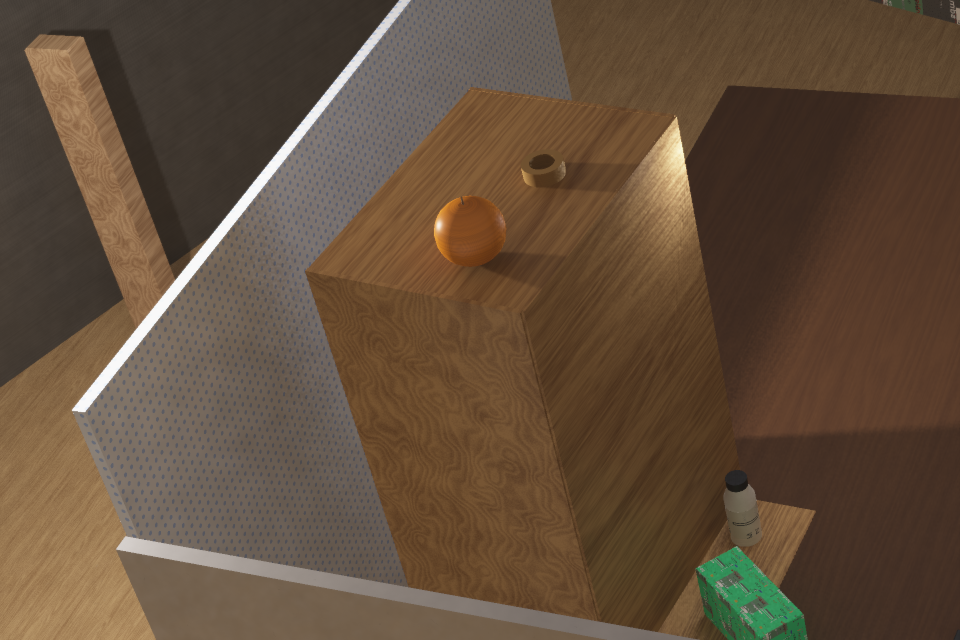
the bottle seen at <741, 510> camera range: 2.82 m
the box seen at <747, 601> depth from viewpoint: 2.66 m
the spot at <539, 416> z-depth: 2.41 m
